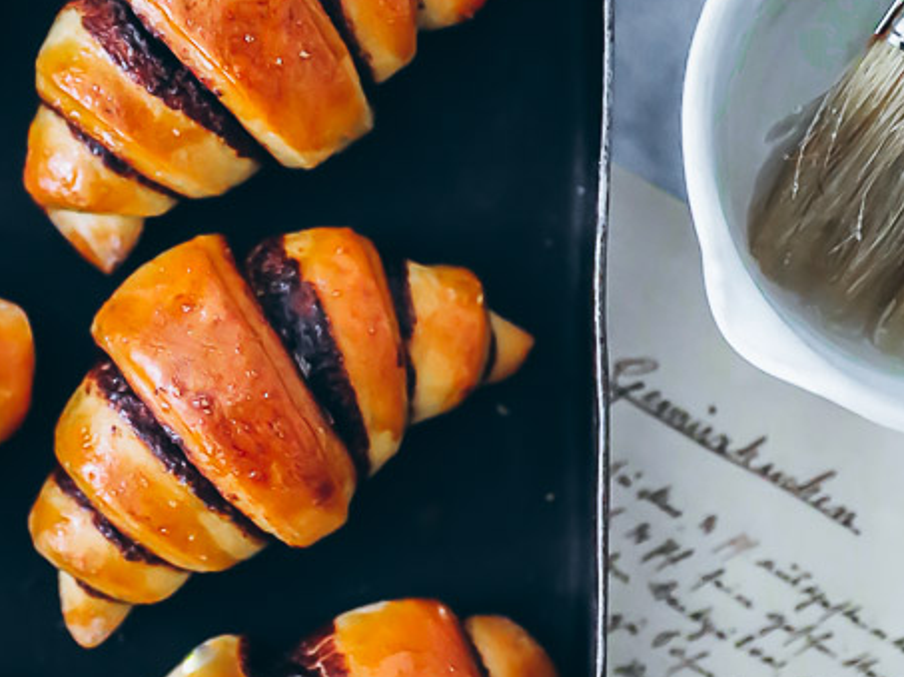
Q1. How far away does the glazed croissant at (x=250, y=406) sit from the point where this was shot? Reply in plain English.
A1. About 522 mm from the camera.

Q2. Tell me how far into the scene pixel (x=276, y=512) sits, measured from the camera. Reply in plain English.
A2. Close to 526 mm.

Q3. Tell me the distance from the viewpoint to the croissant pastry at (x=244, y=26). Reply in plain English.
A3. I'd estimate 524 mm.

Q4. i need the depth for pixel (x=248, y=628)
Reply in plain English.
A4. Close to 553 mm.

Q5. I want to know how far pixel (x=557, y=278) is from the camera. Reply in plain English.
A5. About 550 mm.

